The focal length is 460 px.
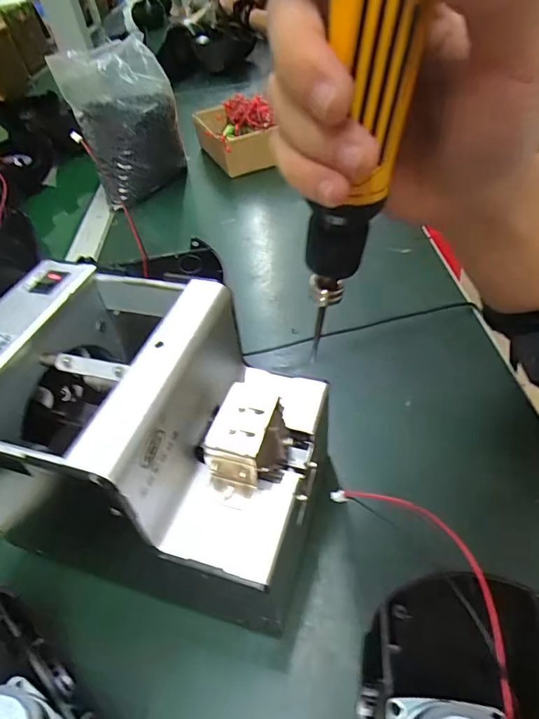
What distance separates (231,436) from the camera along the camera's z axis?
22.3cm

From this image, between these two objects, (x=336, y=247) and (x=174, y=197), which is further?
(x=174, y=197)

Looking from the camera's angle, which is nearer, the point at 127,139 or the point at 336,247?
the point at 336,247

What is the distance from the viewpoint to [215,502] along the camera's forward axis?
0.771 ft

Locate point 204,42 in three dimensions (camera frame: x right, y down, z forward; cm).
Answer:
(-17.9, -87.3, 125.9)

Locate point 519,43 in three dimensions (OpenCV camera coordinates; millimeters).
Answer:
(72, -92, 133)

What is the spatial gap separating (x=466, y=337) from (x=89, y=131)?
56.9cm

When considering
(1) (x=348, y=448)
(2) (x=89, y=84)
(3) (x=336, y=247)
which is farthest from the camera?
(2) (x=89, y=84)

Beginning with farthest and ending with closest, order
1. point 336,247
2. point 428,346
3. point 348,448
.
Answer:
point 428,346, point 348,448, point 336,247

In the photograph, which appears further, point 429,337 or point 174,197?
point 174,197

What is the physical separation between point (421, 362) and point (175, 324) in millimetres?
232

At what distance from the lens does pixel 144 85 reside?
612mm

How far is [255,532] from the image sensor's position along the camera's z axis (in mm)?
225

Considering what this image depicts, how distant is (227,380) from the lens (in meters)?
0.285

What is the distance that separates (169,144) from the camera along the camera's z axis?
26.26 inches

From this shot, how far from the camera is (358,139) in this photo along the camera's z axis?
0.483 ft

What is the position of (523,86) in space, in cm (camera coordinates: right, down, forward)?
(8.1, -8.7, 14.6)

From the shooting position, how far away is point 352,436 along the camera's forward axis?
0.349 meters

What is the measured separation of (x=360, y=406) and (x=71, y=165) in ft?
2.584

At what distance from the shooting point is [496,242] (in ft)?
0.718

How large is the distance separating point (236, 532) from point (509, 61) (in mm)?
215

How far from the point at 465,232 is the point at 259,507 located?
0.543 ft
